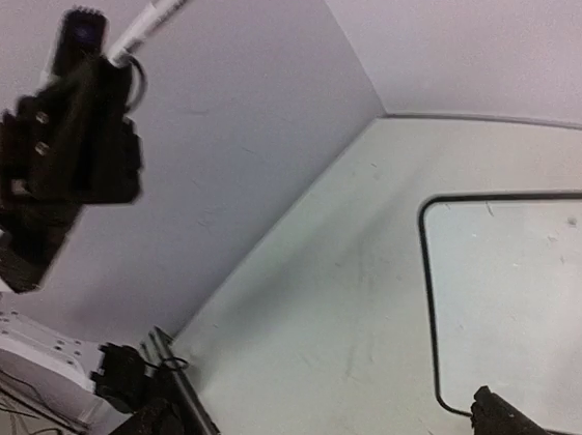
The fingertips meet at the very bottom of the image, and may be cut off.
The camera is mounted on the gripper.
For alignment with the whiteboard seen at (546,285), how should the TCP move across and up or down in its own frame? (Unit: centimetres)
Right by 14.8 cm and down by 3.1 cm.

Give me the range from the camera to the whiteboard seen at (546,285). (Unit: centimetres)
20.7 cm.

